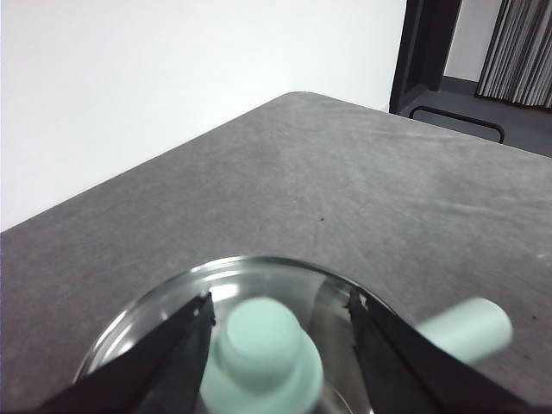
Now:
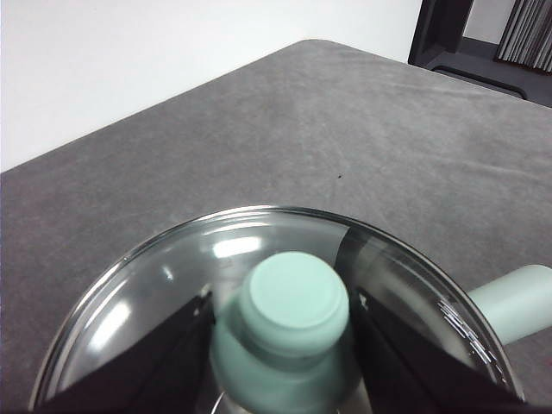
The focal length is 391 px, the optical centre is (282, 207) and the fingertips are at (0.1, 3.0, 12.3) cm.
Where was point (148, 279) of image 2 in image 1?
[149, 322]
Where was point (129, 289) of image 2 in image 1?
[134, 331]
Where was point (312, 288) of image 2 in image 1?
[275, 324]
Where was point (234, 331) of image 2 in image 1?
[218, 364]
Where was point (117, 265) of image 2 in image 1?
[123, 313]
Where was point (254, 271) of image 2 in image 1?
[230, 316]
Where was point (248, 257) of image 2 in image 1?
[231, 301]
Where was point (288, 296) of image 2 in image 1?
[257, 331]
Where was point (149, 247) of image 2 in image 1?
[149, 296]
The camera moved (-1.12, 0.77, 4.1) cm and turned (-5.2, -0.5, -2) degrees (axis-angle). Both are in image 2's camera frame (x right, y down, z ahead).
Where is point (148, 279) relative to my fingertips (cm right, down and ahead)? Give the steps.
In image 1: (149, 322)
Lens distortion: small
Corrected for the turn = (149, 322) rotated by (5.2, 0.5, 2) degrees = (152, 280)
Disparity in x = 152 - 148 = 4 px, too small to triangulate
Depth ≈ 16.4 cm
Right of the camera = (x - centre x) · depth / focal length = (148 - 282) · 16.4 / 391 = -5.6 cm
Down from the camera = (y - centre y) · depth / focal length = (279 - 207) · 16.4 / 391 = 3.0 cm
From the fingertips = (right, down, depth) - fingertips = (-5.6, 3.0, 16.4) - (0.1, 3.0, 12.3) = (-5.7, 0.0, 4.1) cm
Between the fingers? no
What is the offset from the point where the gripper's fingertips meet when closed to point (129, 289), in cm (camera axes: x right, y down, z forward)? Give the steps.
In image 1: (134, 331)
Lens distortion: small
Corrected for the turn = (134, 331) rotated by (5.2, 0.5, 2) degrees = (138, 288)
Disparity in x = 138 - 129 = 9 px, too small to triangulate
Depth ≈ 15.9 cm
Right of the camera = (x - centre x) · depth / focal length = (129 - 282) · 15.9 / 391 = -6.2 cm
Down from the camera = (y - centre y) · depth / focal length = (289 - 207) · 15.9 / 391 = 3.3 cm
From the fingertips = (right, down, depth) - fingertips = (-6.2, 3.3, 15.9) - (0.1, 3.0, 12.3) = (-6.3, 0.3, 3.6) cm
Between the fingers? no
